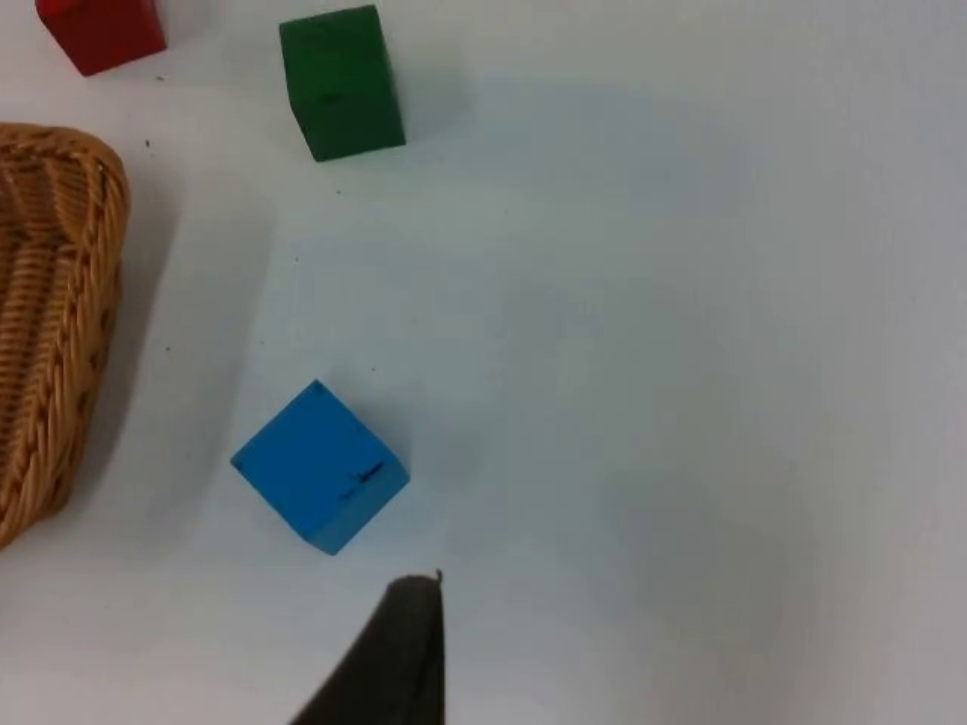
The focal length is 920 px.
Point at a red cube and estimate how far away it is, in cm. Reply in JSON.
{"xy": [101, 33], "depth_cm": 48.3}
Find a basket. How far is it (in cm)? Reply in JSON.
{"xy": [65, 200], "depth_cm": 43.5}
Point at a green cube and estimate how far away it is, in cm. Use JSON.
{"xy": [340, 83], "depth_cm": 43.6}
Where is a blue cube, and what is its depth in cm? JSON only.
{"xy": [318, 464], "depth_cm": 37.7}
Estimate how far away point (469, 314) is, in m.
0.448
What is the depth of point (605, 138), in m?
0.475
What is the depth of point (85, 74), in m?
0.506
